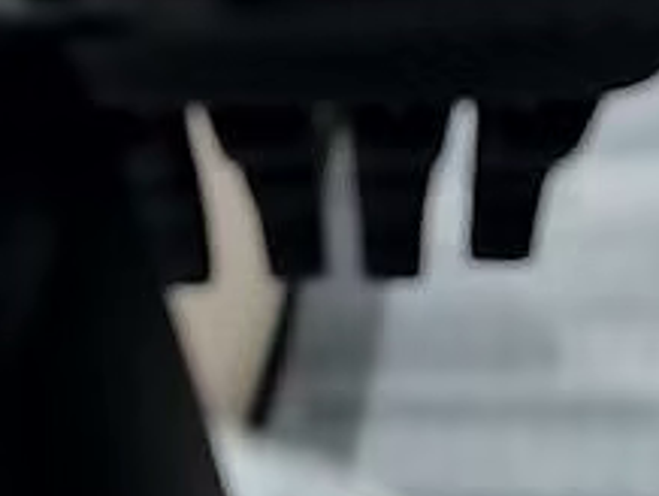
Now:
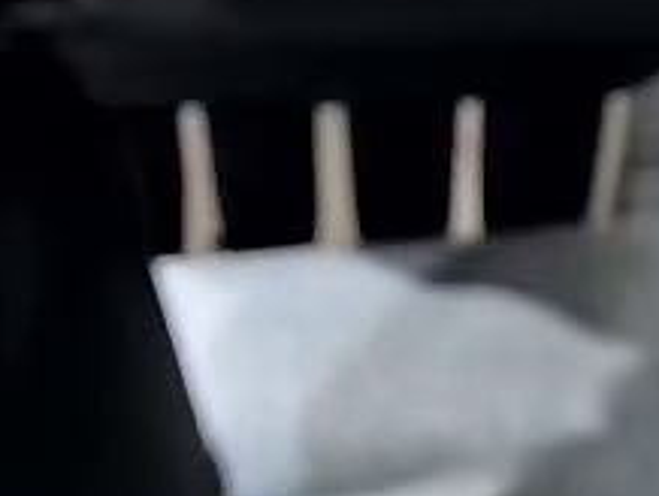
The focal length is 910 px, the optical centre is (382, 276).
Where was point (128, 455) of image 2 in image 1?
on the gripper
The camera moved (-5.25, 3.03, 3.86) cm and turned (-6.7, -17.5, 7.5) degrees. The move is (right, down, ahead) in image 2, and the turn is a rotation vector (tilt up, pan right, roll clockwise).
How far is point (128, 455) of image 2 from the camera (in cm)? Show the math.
Match in image 1: it moves with the camera, so can't triangulate
Depth ≈ 6.7 cm
